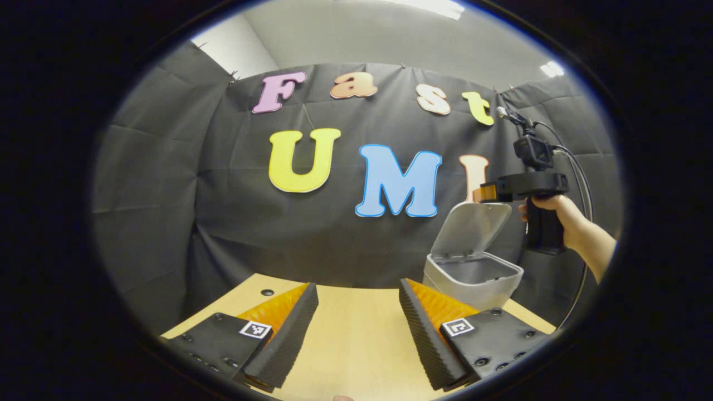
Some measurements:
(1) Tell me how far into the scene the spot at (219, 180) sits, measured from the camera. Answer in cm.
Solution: Close to 77 cm.
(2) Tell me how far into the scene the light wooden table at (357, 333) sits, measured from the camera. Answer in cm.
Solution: Close to 45 cm.
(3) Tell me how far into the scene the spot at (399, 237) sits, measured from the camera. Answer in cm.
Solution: Close to 78 cm.
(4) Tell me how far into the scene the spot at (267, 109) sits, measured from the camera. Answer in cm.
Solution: Close to 81 cm.
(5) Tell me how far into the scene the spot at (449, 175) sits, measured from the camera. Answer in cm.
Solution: Close to 79 cm.
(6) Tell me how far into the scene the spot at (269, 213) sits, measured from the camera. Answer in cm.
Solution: Close to 78 cm.
